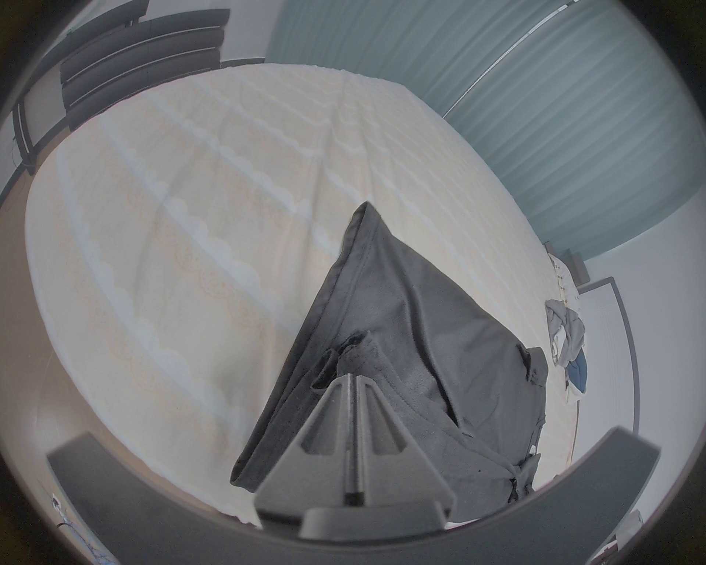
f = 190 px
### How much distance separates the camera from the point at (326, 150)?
It's roughly 21.4 cm from the lens.

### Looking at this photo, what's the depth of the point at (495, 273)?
That's 32.1 cm.

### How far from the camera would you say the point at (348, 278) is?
It's about 15.7 cm away.

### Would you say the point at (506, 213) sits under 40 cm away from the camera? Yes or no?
no

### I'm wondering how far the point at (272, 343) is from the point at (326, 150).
roughly 23.0 cm

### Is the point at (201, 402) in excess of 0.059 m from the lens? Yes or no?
yes

